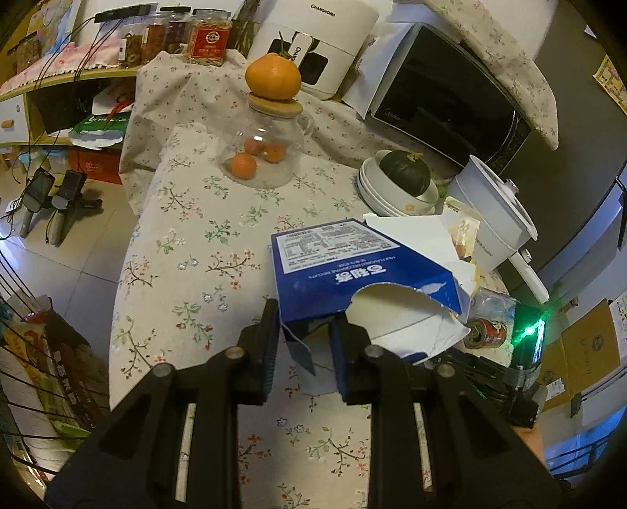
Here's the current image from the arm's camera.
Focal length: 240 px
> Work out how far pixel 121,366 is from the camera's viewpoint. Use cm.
~15.0 cm
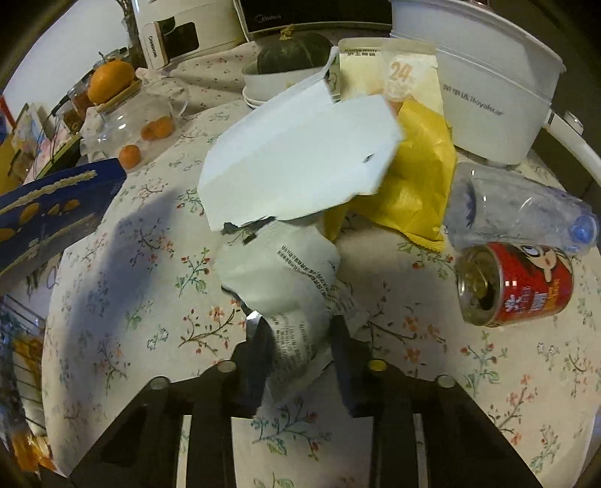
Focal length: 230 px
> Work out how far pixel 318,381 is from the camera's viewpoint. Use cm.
~12.0 cm
